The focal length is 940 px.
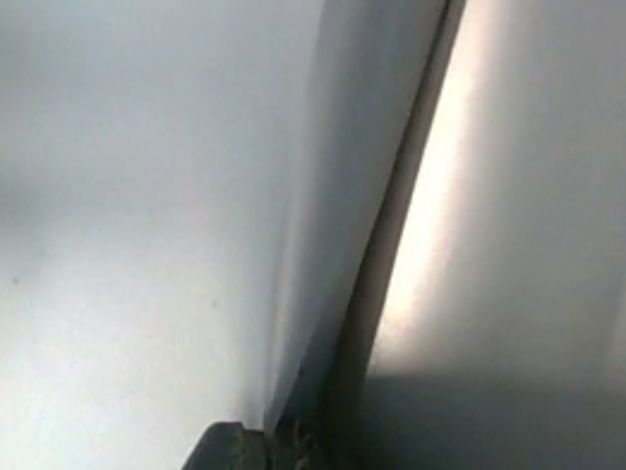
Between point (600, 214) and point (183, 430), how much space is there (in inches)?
1.82

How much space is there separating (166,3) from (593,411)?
5.1 cm

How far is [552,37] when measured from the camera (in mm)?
73

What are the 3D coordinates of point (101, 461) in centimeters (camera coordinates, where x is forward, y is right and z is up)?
(10.2, -2.3, -2.4)

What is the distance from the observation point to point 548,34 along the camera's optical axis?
0.073 metres

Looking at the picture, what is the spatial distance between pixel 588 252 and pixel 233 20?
3.6 centimetres

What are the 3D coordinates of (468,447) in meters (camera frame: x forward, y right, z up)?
(0.082, 0.013, -0.018)

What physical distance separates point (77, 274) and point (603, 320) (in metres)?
0.053

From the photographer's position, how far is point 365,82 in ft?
0.257

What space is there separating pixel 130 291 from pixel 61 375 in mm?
15

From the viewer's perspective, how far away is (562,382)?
0.077 meters

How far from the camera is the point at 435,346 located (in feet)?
0.269

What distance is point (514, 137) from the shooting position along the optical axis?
7.5cm

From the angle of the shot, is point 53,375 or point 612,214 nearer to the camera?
point 612,214

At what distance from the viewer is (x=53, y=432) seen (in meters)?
0.105

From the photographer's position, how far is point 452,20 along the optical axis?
0.077m

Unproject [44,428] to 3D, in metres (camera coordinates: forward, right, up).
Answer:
(0.105, -0.030, -0.021)

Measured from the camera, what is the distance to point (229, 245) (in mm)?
87

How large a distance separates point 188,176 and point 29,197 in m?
0.022

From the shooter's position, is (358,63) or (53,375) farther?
(53,375)

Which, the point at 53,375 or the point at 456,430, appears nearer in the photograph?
the point at 456,430
